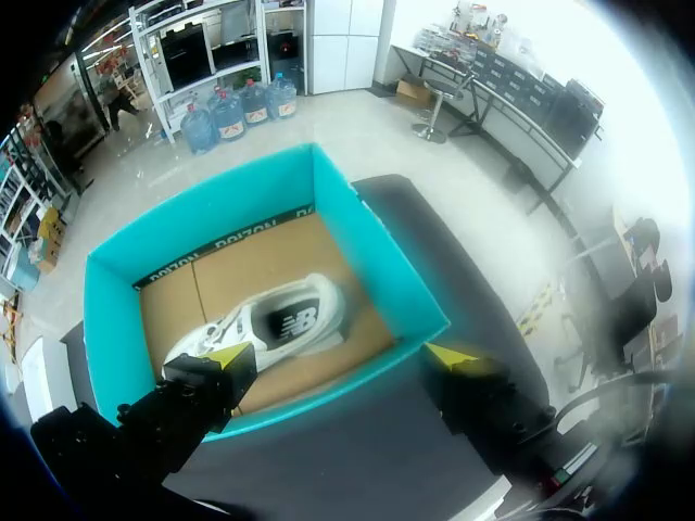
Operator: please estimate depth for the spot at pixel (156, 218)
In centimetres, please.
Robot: 24.1 cm
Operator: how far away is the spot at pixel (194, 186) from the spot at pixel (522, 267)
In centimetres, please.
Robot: 190.9 cm
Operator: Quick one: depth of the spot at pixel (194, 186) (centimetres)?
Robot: 24.7 cm
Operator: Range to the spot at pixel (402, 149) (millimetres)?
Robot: 1768 mm
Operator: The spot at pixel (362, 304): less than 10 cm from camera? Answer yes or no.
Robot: No
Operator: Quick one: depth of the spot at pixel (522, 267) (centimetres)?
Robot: 132.6 cm
